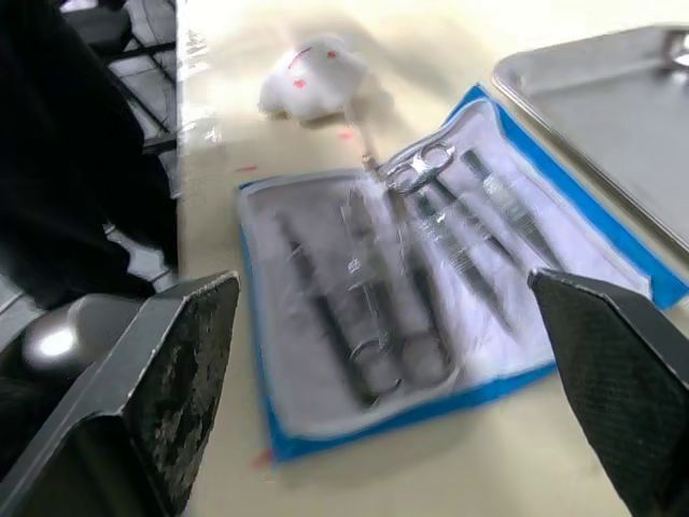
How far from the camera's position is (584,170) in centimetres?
25.9

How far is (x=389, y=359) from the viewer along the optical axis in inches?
7.27

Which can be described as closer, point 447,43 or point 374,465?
point 374,465

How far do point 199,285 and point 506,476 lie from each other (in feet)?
0.435

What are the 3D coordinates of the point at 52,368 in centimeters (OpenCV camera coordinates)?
(-22.7, 8.7, 32.6)

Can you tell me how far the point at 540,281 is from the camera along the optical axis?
0.097 metres

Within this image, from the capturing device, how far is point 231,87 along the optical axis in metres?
0.379

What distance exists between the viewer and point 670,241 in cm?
21.5

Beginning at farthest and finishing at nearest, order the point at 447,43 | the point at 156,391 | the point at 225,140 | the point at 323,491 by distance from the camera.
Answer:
1. the point at 447,43
2. the point at 225,140
3. the point at 323,491
4. the point at 156,391

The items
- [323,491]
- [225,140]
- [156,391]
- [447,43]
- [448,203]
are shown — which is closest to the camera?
[156,391]

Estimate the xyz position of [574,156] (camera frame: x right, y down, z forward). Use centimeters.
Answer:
(14.7, -6.4, 26.8)

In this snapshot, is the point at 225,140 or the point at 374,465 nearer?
the point at 374,465

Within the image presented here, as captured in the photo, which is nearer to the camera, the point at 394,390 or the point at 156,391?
the point at 156,391

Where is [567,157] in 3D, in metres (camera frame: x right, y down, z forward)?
(0.144, -0.064, 0.270)

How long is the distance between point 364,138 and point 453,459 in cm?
22.2

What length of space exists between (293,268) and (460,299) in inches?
3.40

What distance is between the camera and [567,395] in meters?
0.086

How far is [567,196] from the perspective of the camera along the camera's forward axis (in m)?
0.219

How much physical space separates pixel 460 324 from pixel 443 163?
10.5cm

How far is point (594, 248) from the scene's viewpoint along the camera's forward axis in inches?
8.06

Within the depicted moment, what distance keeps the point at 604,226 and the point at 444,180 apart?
86 millimetres

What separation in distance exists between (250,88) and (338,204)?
7.34 inches

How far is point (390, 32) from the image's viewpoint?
0.436m
